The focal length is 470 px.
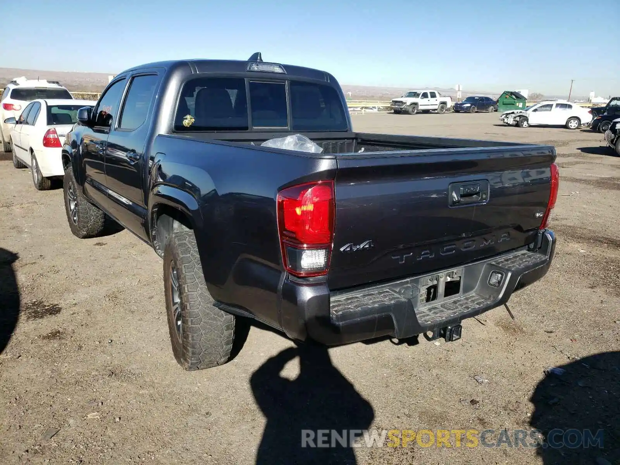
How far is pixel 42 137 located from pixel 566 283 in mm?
8438

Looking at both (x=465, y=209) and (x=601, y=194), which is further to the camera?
(x=601, y=194)

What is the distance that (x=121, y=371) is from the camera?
10.7 feet

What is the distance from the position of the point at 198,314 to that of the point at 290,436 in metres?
0.92

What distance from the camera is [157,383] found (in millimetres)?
3123

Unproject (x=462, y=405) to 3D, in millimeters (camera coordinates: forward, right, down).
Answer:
(2922, 941, 1065)

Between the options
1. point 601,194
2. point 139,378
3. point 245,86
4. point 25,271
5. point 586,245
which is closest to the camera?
point 139,378

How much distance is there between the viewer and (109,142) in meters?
4.48

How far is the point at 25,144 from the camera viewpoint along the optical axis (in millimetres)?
9281

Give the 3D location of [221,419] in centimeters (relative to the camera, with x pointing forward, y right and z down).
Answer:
(277, -52, 109)

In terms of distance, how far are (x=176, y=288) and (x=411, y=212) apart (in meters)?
1.76

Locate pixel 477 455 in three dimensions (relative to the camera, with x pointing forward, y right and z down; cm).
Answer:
(253, 89, 119)

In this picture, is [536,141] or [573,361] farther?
[536,141]

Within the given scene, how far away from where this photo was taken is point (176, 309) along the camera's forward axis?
3.34 metres

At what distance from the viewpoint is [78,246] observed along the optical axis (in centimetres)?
587

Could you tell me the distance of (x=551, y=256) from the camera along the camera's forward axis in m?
3.26

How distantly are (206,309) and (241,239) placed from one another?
72 centimetres

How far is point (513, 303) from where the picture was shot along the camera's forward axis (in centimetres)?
438

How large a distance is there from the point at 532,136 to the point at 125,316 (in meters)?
22.6

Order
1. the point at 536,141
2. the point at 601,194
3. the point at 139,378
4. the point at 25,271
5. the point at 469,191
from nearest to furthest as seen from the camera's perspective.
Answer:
1. the point at 469,191
2. the point at 139,378
3. the point at 25,271
4. the point at 601,194
5. the point at 536,141

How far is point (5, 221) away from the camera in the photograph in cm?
696

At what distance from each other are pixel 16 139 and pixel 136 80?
7.69 meters
